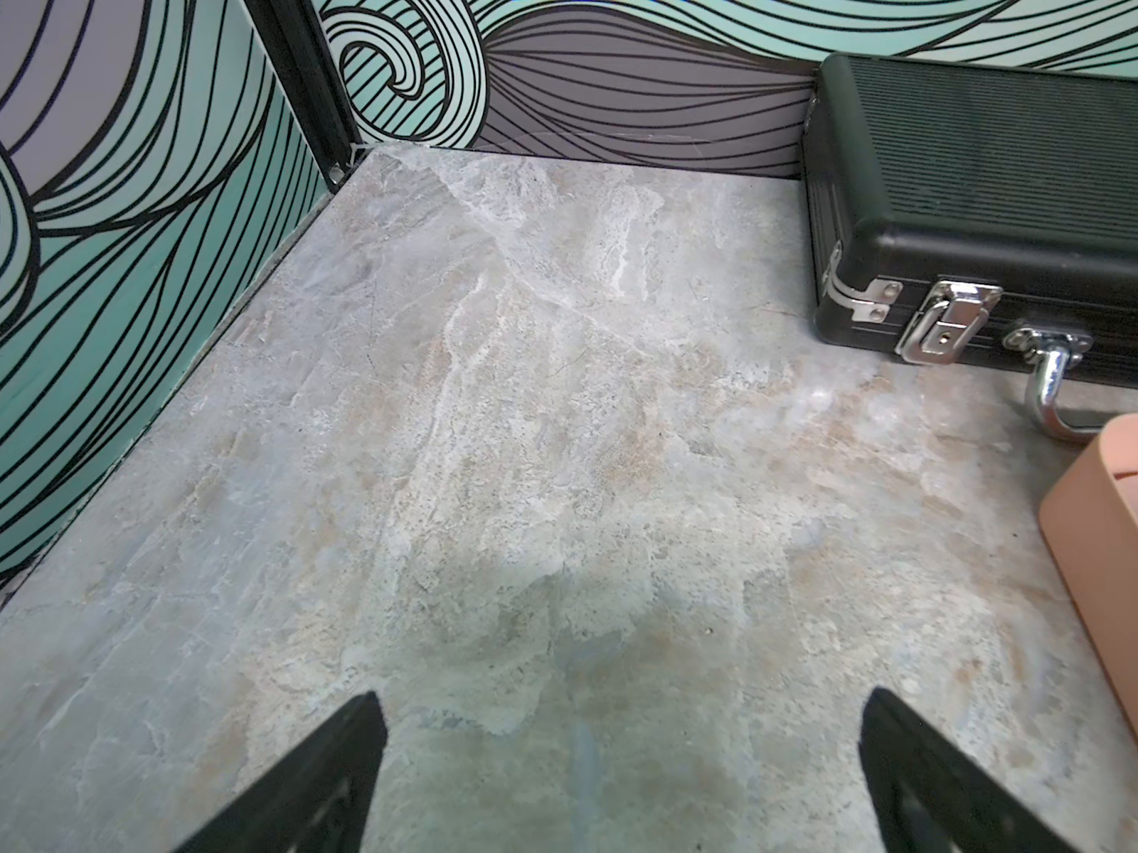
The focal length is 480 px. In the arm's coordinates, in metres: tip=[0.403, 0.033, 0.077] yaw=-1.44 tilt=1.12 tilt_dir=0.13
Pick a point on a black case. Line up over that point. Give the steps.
Black case: pixel (1114, 197)
Going straight down, the gripper lands at: (621, 750)
Offset right in the image ≈ 0.228 m
Offset up in the image ≈ 0.198 m
Image right, in the arm's axes = (cos(yaw), sin(yaw)) = (cos(-1.44), sin(-1.44)) = (0.130, -0.991)
Image up, in the arm's axes = (-sin(yaw), cos(yaw)) = (0.991, 0.130)
Move = offset right × image right + offset up × image up = 0.228 × (0.130, -0.991) + 0.198 × (0.991, 0.130) = (0.226, -0.200) m
Target = tip + move = (0.403, 0.033) + (0.226, -0.200) = (0.629, -0.167) m
Distance to move = √(0.226² + (-0.200)²) = 0.302 m
Lined up before the move (within 0.02 m)? 0.302 ≥ 0.02, so no
